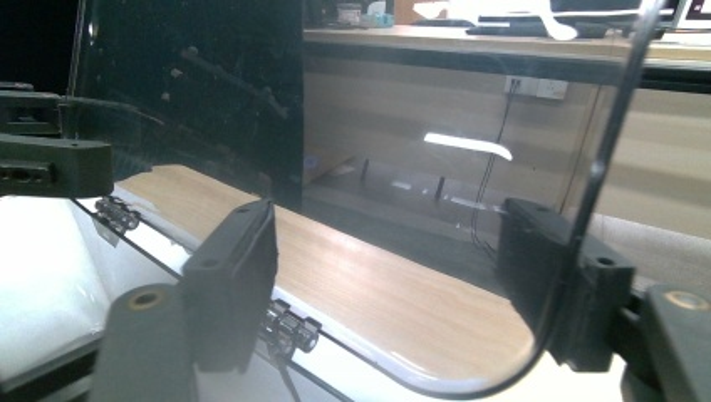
between the spot at pixel (641, 92) and the spot at pixel (141, 99) which is further from camera -> spot at pixel (641, 92)
Range to the spot at pixel (36, 364) (cm)? Number only. -> 20.5
How far away does the spot at pixel (47, 319) sit from the point where this was shot (cm)? Number only. -> 23.0
